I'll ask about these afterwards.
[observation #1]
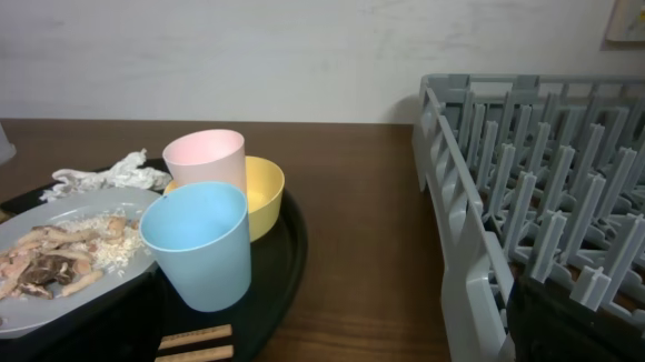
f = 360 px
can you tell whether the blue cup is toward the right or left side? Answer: left
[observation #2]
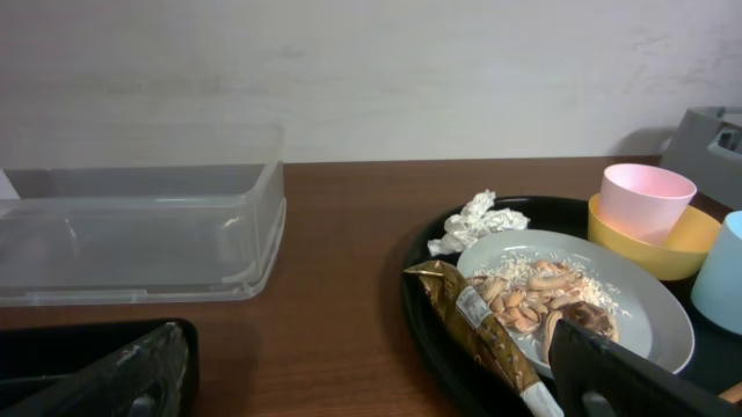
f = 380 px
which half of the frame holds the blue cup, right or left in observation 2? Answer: right
